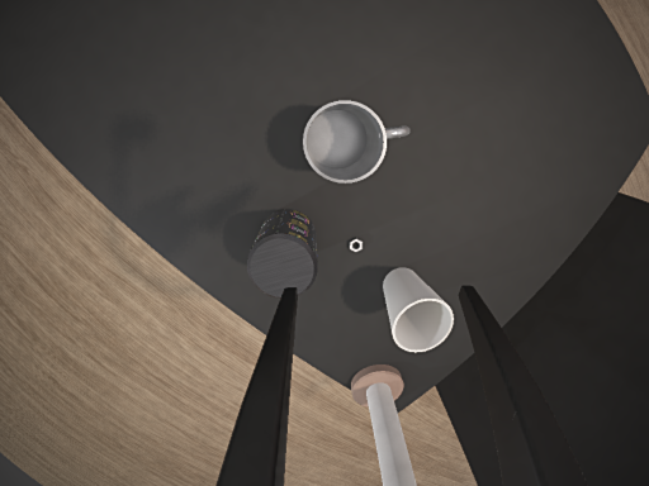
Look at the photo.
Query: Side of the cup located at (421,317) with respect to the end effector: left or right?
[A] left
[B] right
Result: B
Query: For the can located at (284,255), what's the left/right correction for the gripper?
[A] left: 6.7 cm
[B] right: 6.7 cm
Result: A
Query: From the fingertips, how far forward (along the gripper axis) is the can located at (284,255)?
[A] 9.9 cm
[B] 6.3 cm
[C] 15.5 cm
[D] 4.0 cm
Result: C
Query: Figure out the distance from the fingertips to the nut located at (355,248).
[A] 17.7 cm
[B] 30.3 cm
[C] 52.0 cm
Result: B
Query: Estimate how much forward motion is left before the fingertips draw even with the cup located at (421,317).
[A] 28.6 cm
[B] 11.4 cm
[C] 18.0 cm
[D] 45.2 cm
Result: C
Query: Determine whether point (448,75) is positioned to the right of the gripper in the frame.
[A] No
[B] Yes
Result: B
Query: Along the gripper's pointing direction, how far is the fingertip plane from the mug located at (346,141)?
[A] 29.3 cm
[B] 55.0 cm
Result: A
